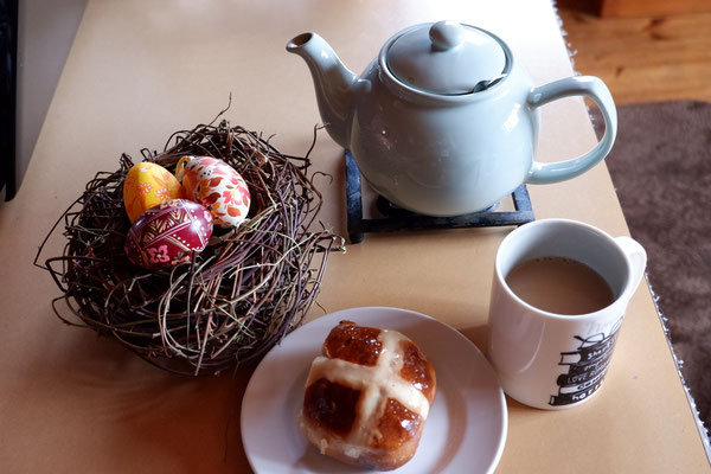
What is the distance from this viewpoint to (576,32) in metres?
1.83

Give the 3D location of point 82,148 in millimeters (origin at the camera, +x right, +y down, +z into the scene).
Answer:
(-334, -108, 815)

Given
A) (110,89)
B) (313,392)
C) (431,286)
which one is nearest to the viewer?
(313,392)

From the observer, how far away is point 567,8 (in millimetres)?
1904

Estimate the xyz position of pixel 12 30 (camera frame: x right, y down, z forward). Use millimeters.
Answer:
(-392, -236, 762)

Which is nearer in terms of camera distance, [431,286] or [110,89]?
[431,286]

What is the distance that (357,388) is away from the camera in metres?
0.48

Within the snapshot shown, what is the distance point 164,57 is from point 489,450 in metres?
0.72

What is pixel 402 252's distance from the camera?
675mm

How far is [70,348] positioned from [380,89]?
37cm

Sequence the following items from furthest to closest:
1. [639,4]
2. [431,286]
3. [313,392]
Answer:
[639,4] > [431,286] > [313,392]

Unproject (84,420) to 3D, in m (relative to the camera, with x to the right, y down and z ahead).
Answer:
(-0.23, 0.15, 0.56)

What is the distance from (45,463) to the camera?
536 millimetres

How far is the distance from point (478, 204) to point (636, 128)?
3.59 feet

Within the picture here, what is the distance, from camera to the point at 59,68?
36.2 inches

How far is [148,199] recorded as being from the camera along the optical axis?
0.56m

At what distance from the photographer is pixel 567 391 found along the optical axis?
0.52 m

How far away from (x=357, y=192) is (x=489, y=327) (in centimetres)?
24

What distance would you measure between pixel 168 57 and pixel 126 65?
0.06 meters

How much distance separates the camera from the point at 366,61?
0.92 meters

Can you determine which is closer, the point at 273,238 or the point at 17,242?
the point at 273,238

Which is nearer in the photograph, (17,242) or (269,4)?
(17,242)

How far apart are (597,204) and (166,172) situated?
0.44 m
